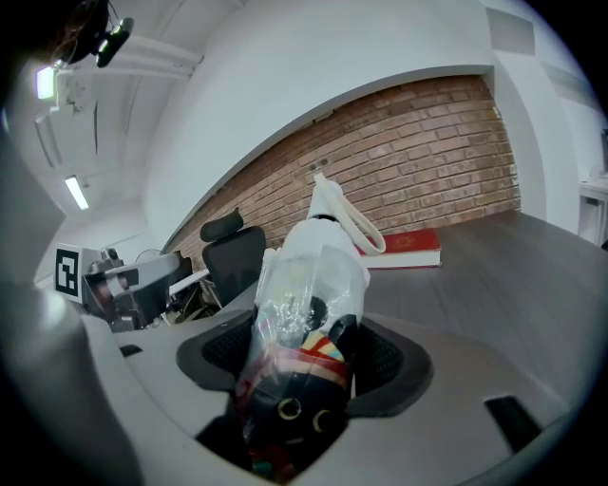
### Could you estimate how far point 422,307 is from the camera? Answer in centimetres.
21.3

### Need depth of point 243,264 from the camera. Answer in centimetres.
90.7

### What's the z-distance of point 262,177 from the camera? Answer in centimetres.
92.8

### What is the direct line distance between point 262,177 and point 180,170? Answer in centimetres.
113.1

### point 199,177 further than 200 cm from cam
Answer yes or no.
no

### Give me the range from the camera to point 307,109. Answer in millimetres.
535

